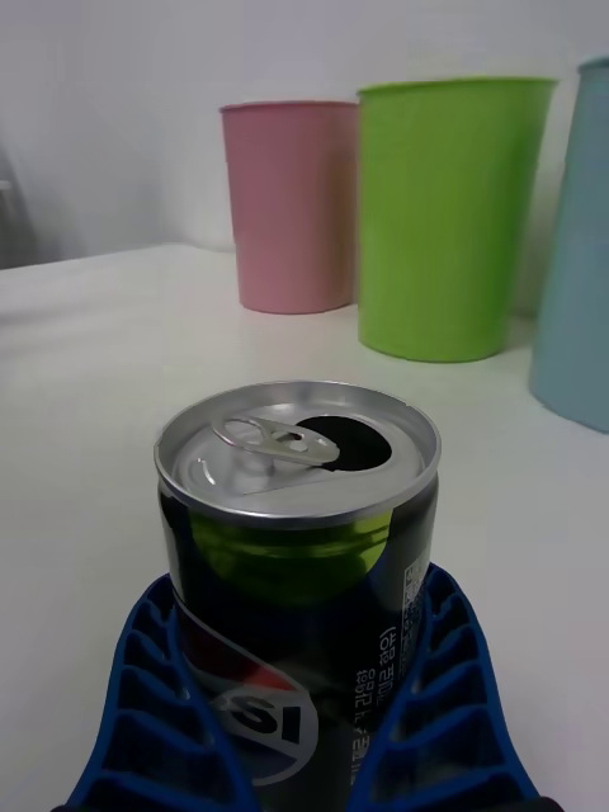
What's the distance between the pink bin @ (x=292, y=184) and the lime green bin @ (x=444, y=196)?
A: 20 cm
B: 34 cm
A: 20 cm
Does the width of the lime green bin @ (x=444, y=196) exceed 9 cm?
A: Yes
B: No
A: Yes
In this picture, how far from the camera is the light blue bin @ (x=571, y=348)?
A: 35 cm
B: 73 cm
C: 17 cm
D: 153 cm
A: 35 cm
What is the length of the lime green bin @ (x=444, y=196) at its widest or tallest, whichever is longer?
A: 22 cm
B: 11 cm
A: 22 cm
